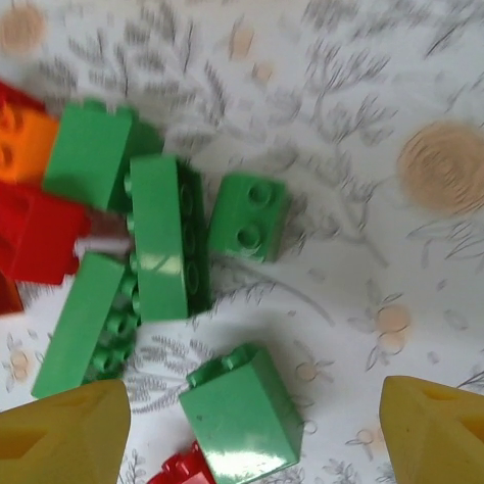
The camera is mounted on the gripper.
Question: What is the current distance between the fingertips and the red brick at column 175, row 475 (inches)? Tell me briefly.
Answer: approx 3.5 in

Question: how much do we translate the arm in the plane normal to the approach direction to target the stubby green plastic brick at column 242, row 418
(Unit: inches) Answer in a sentence.
Answer: Move the gripper 0.1 in left and 1.7 in down.

Question: What distance separates the stubby green plastic brick at column 242, row 418 from the camera (inches)? Tell me briefly.
Answer: 5.6 in.

